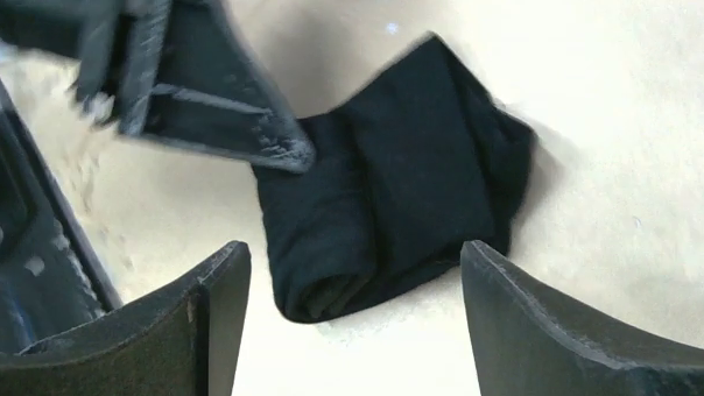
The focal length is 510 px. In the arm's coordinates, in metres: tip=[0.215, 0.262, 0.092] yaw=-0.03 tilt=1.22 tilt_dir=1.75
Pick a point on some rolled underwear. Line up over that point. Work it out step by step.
Rolled underwear: pixel (395, 185)
Where the gripper would land: (455, 279)
Error right in the picture ≈ -0.019 m
Error up in the picture ≈ 0.041 m
Picture right, in the arm's axes = (cos(yaw), sin(yaw)) = (cos(-0.03), sin(-0.03)) = (1.000, -0.030)
Picture up, in the arm's axes = (-sin(yaw), cos(yaw)) = (0.030, 1.000)
Move = error right · picture right + error up · picture up = -0.019 · (1.000, -0.030) + 0.041 · (0.030, 1.000) = (-0.018, 0.042) m
Target = tip + move = (0.215, 0.262) + (-0.018, 0.042) = (0.197, 0.304) m
Length of the move = √((-0.018)² + 0.042²) = 0.046 m
Lined up before the move (within 0.02 m)? 0.046 ≥ 0.02, so no
